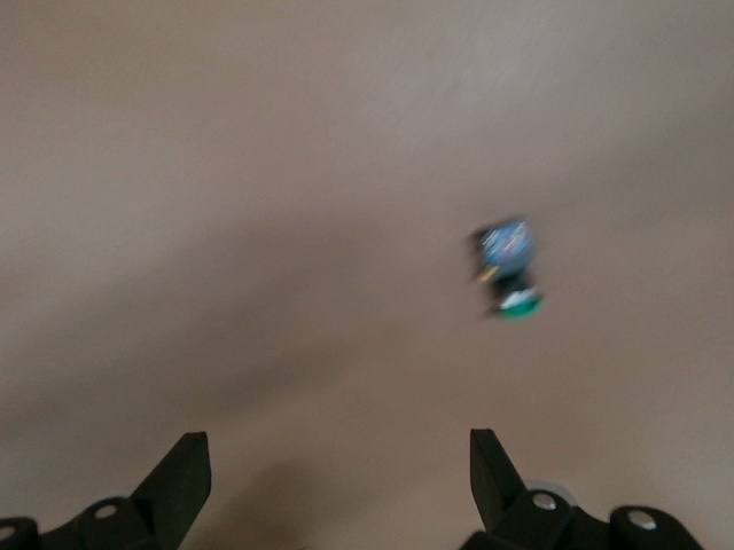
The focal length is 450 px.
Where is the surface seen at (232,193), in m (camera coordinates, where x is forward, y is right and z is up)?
(0.373, -0.116, 0.071)

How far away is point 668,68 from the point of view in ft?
1.172

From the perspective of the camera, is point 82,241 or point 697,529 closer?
point 82,241

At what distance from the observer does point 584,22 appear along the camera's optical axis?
0.347 metres

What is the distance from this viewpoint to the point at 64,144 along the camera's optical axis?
1.179 feet

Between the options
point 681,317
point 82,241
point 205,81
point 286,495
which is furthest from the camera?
point 286,495

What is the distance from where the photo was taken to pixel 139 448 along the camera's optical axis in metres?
0.430

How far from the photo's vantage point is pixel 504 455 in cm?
12.7

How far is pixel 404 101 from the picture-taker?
35.9cm

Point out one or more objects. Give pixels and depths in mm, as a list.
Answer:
- green-capped button [507,268]: 368 mm

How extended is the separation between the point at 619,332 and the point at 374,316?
0.231 m

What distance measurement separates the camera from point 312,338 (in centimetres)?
40.8

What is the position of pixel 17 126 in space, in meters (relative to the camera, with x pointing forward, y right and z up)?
(0.355, -0.284, 0.121)

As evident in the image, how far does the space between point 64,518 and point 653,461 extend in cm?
60.3

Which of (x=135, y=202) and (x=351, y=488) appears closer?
(x=135, y=202)

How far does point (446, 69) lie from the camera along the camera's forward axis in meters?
0.354

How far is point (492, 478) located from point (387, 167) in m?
0.292

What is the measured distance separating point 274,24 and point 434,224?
0.203 metres
